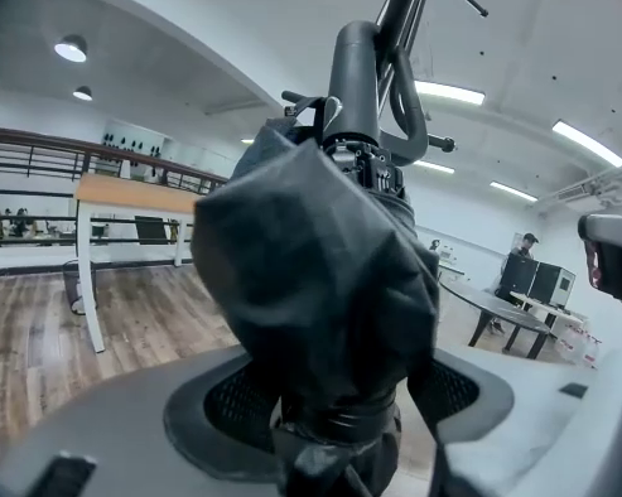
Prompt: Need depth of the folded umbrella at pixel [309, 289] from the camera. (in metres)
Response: Around 0.068 m

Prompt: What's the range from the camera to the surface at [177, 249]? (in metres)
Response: Around 1.789 m

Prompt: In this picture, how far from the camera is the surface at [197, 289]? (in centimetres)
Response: Around 162.1 cm

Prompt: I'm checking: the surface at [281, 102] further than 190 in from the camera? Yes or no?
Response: No

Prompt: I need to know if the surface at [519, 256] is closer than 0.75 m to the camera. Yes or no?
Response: No

